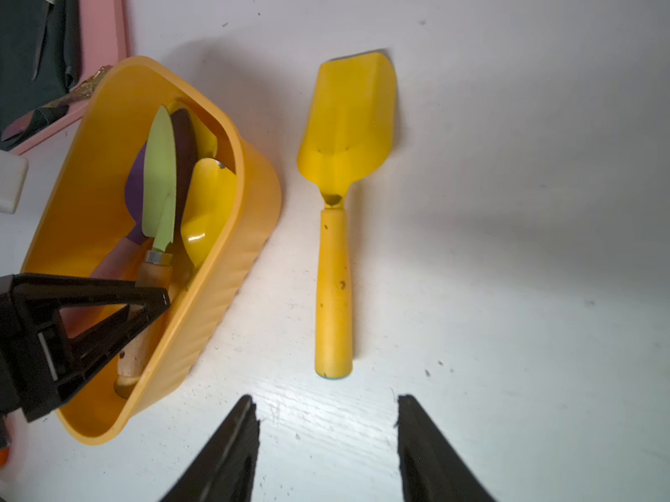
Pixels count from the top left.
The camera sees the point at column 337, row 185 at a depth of 173 millimetres.
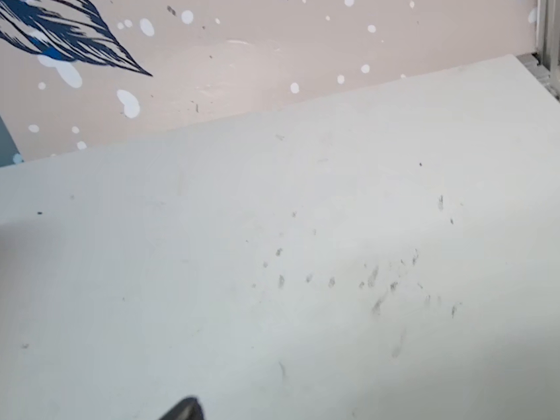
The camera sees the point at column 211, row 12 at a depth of 487 millimetres.
